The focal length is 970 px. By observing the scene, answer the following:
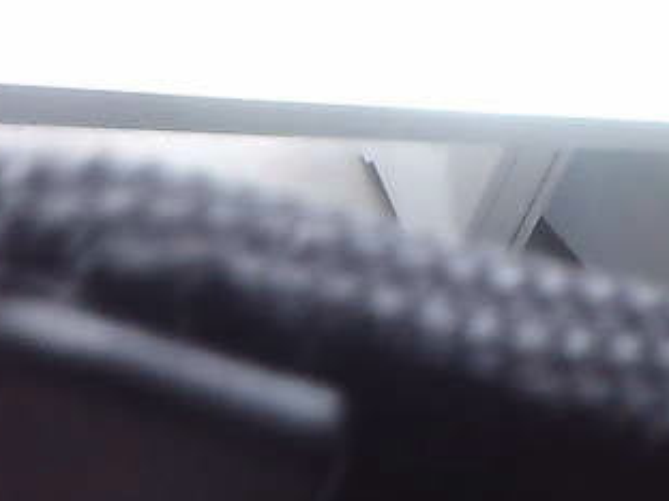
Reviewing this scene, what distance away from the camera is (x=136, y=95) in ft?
1.469

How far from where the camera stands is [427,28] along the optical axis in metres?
0.563

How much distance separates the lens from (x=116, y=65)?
457 millimetres

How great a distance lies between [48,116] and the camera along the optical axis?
0.443 meters

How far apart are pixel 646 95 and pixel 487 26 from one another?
0.105m

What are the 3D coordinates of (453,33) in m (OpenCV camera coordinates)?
(0.070, -0.127, 0.567)

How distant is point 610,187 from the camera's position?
1.628 m

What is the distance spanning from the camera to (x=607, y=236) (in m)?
1.655

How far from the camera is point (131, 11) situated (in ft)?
1.623

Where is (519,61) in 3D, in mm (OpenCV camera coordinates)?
(109, -111, 565)

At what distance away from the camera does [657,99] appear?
0.576m

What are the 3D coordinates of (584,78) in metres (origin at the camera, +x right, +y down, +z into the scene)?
(0.148, -0.103, 0.570)

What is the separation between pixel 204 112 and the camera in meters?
0.461
